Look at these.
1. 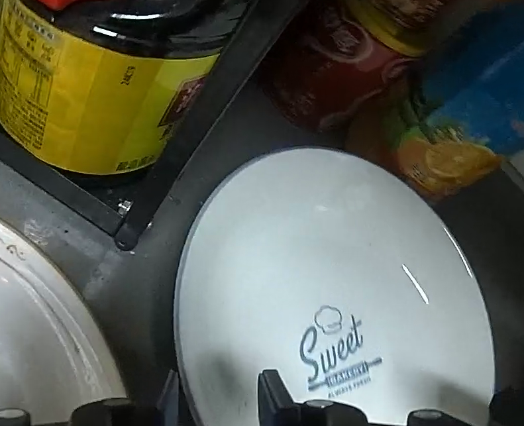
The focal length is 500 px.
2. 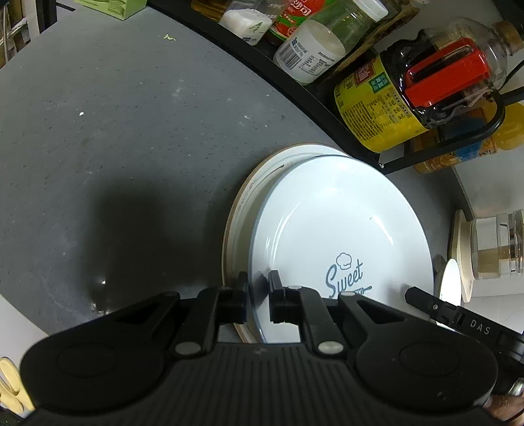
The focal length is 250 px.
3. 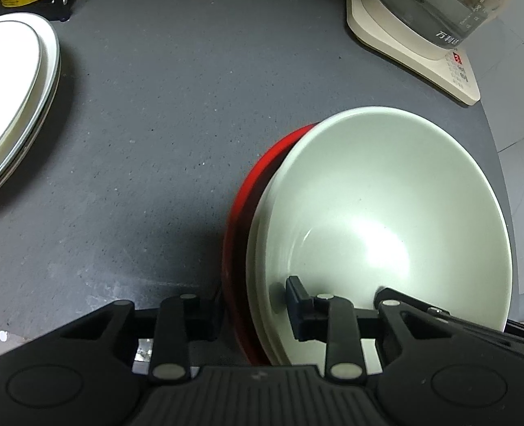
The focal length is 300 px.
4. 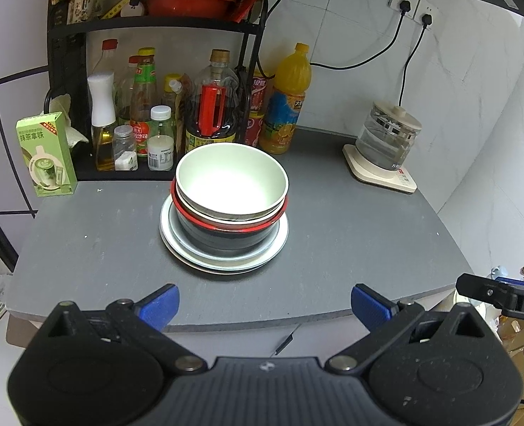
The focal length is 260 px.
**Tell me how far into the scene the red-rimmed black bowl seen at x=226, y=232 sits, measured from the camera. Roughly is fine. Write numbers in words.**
Thirteen inches

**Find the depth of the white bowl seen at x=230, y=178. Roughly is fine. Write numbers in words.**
Sixteen inches

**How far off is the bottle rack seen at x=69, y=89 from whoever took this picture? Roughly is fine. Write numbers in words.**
Seventeen inches

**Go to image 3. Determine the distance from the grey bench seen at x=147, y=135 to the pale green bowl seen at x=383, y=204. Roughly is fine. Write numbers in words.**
Seven inches

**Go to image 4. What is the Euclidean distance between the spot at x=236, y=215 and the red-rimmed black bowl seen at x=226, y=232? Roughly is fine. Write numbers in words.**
One inch

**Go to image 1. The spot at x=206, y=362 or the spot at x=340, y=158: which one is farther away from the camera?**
The spot at x=340, y=158

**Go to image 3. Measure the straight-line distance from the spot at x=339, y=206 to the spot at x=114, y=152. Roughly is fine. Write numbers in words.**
Seven inches

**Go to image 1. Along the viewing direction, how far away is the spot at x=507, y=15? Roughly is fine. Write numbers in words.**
Eight inches

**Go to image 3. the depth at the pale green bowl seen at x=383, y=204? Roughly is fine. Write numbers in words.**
Eight inches

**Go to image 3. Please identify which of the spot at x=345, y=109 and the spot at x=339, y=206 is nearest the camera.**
The spot at x=339, y=206

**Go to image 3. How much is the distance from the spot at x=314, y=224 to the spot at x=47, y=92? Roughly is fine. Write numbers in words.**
Eight inches

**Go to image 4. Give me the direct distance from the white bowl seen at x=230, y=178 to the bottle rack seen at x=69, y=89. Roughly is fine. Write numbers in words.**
Nineteen inches

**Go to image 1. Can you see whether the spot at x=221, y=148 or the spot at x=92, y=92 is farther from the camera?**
The spot at x=221, y=148

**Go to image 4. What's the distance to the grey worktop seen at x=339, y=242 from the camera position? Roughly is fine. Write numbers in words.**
Twenty inches

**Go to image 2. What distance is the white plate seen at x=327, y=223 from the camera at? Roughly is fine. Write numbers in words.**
Eight inches

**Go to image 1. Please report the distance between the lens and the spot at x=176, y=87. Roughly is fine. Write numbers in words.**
Seven inches

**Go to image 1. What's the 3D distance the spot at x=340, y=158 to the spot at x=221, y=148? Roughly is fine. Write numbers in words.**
Three inches

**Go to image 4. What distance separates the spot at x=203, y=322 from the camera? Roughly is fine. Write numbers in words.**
Thirteen inches

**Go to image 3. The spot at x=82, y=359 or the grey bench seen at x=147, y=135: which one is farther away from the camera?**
The grey bench seen at x=147, y=135

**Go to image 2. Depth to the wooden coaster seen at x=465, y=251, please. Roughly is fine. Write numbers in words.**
Sixteen inches

